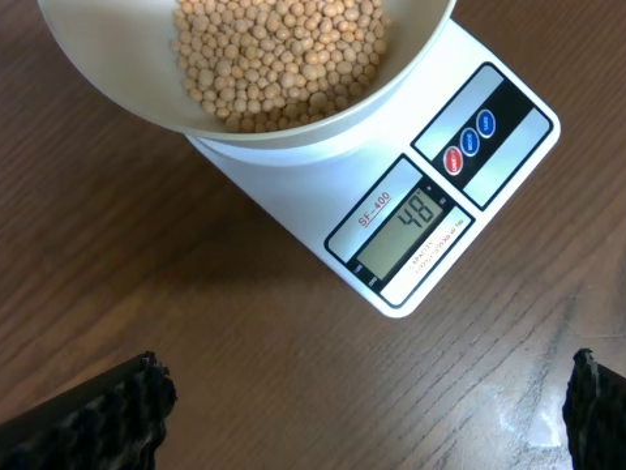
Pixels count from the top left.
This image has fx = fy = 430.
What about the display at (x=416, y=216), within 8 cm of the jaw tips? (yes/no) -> No
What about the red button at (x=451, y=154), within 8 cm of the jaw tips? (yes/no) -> No
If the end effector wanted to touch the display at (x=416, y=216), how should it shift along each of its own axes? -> Right 2.5 cm, down 2.3 cm and forward 14.8 cm
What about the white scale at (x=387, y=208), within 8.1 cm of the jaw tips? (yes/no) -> No
